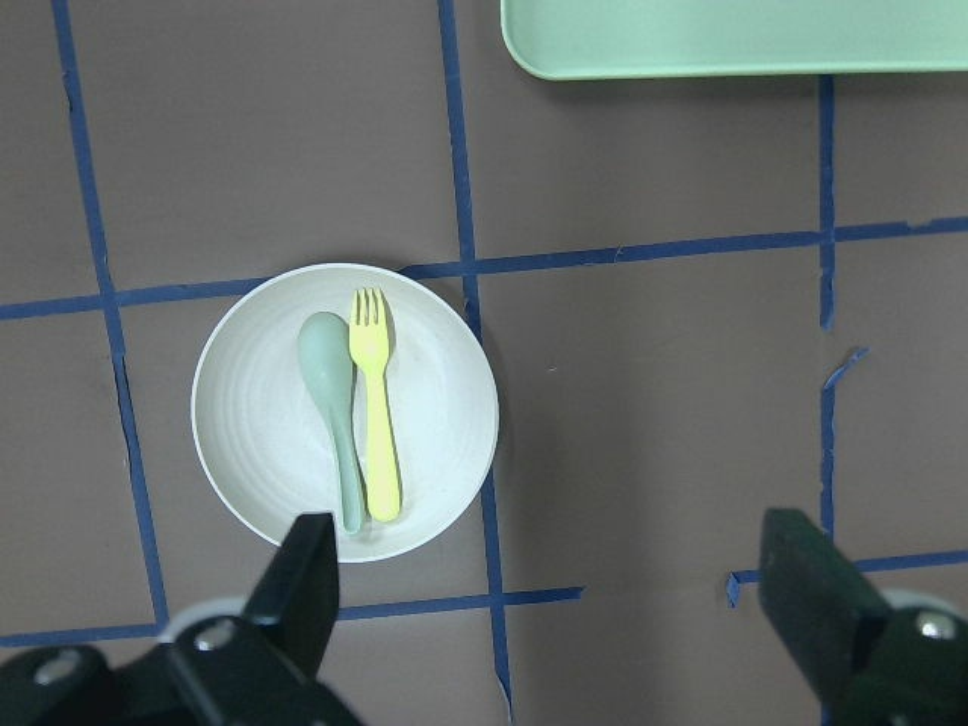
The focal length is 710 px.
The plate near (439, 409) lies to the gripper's left.
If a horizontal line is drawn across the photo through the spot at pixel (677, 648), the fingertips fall above it.
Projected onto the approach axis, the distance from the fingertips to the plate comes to 12 inches.
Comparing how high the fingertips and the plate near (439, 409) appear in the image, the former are lower.
